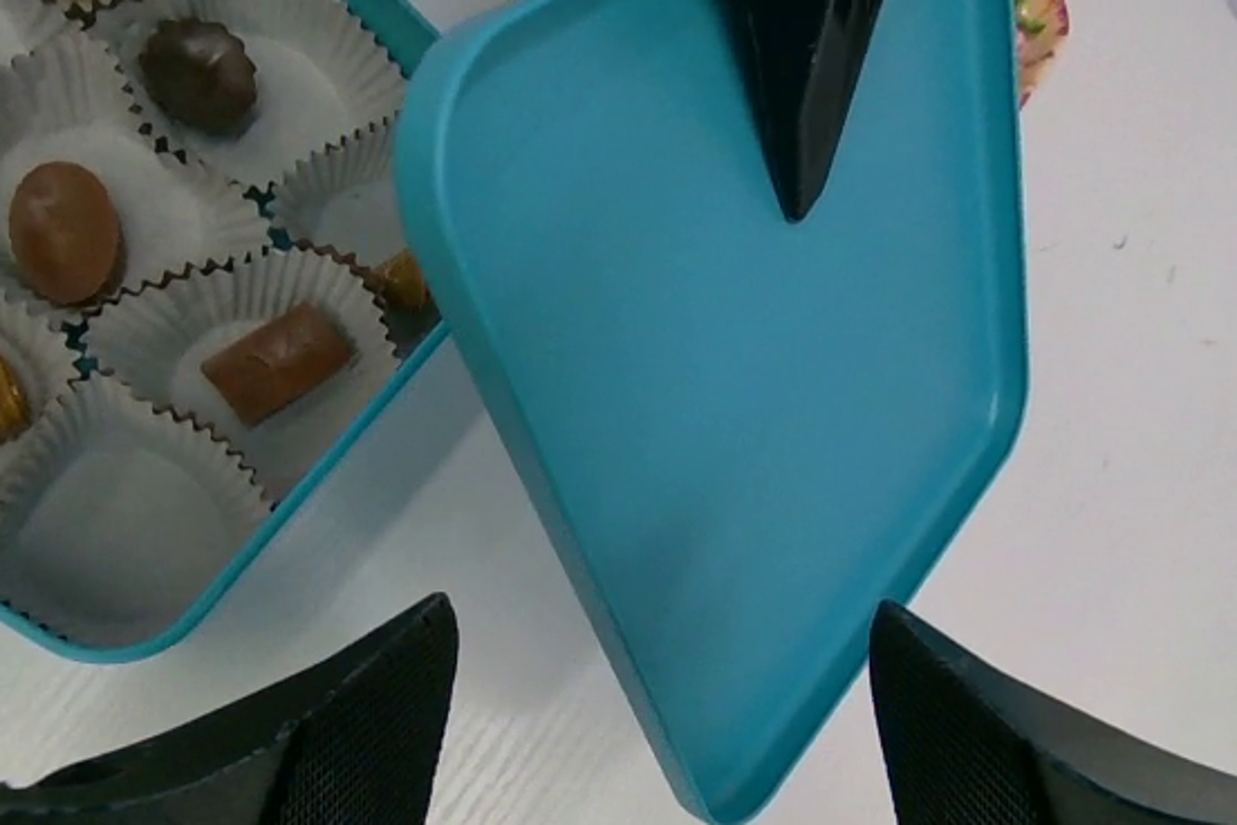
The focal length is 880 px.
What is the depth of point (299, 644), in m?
0.264
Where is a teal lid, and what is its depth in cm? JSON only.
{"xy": [754, 409], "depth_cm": 19.3}
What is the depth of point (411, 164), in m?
0.113
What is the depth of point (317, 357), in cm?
25.4
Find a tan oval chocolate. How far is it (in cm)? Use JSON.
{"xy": [68, 238], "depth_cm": 22.8}
